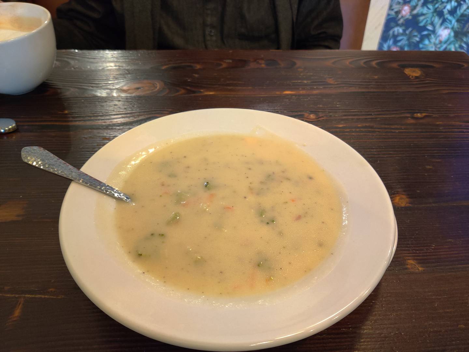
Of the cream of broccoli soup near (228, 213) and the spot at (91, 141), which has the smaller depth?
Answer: cream of broccoli soup near (228, 213)
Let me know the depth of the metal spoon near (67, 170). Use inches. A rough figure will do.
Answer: 16
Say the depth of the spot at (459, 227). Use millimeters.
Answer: 406
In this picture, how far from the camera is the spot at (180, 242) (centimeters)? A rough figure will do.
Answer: 36
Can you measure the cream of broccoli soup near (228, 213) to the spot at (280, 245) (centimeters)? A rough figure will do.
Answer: 5
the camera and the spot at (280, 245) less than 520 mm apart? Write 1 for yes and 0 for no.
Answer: 1
